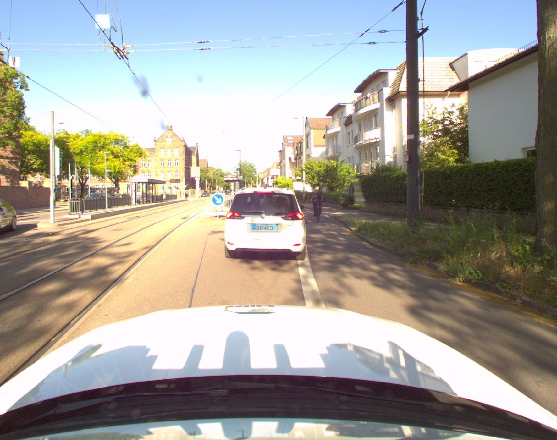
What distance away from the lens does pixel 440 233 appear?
7.39 meters

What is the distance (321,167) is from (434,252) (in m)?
24.9

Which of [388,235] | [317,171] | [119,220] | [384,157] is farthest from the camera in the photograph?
[317,171]

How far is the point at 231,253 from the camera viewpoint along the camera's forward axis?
6453 millimetres

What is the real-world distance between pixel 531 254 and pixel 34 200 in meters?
37.0

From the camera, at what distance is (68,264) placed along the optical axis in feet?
20.8

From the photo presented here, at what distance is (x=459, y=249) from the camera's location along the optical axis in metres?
6.26

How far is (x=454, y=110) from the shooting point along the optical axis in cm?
2449

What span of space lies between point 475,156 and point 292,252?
51.7 feet

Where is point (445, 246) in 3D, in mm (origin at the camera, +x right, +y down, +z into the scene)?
(3094, 464, 6200)

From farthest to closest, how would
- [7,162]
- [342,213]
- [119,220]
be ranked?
[7,162] → [342,213] → [119,220]

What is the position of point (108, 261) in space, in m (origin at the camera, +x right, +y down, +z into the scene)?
(-3.81, 0.92, 6.57)

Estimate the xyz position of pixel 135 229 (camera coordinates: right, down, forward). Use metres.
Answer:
(-6.00, 0.39, 12.28)

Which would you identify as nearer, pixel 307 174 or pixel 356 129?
pixel 356 129

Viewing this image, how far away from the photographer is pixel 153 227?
12.9 m

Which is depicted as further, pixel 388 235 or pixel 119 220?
pixel 119 220

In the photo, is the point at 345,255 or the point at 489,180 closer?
the point at 345,255

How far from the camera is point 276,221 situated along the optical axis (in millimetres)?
6373

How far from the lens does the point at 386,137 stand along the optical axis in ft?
82.9

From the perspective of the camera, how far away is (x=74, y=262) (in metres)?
6.56

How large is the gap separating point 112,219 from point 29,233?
18.6 feet

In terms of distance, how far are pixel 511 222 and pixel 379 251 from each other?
2.71 meters

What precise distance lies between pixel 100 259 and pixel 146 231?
4.92 m
